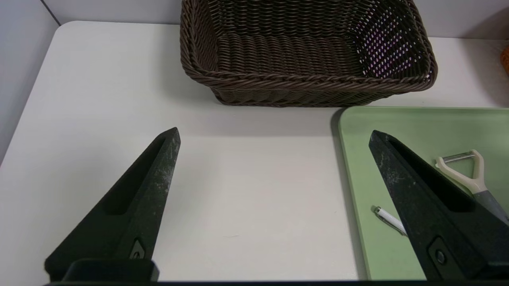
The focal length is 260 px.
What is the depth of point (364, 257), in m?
0.29
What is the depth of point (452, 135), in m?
0.38
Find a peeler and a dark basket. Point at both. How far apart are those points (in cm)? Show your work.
Peeler: pixel (474, 183), depth ≈ 33.3 cm
Dark basket: pixel (280, 53), depth ≈ 40.0 cm
Difference across the image ≈ 31.6 cm
Depth difference = 40.0 − 33.3 = 6.7 cm
Total distance = √(difference across the image² + depth difference²) = √(31.6² + 6.7²) = 32.3 cm
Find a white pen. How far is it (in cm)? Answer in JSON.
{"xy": [382, 215], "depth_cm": 30.8}
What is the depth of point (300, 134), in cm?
35.7
